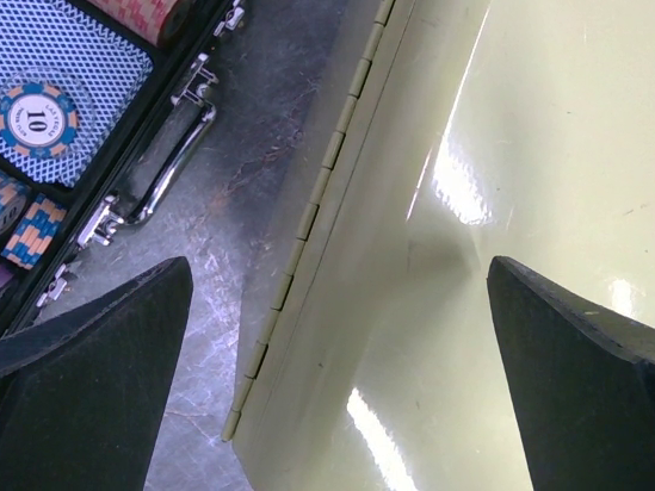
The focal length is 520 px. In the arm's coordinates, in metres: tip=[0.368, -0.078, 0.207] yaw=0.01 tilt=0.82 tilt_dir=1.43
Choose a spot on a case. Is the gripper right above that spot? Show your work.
Case: at (180, 80)
Where the gripper would land: (338, 269)
Gap right in the image ≈ -0.065 m
Gap up in the image ≈ 0.079 m
Image right, in the arm's axes = (cos(yaw), sin(yaw)) = (cos(0.01), sin(0.01)) = (1.000, 0.010)
Image up, in the arm's axes = (-sin(yaw), cos(yaw)) = (-0.010, 1.000)
Move = gap right × image right + gap up × image up = -0.065 × (1.000, 0.010) + 0.079 × (-0.010, 1.000) = (-0.066, 0.078) m
New position = tip + move = (0.368, -0.078) + (-0.066, 0.078) = (0.302, 0.000) m
Length of the move = √((-0.066)² + 0.078²) = 0.102 m
Lined up (within 0.02 m)? 0.102 ≥ 0.02, so no
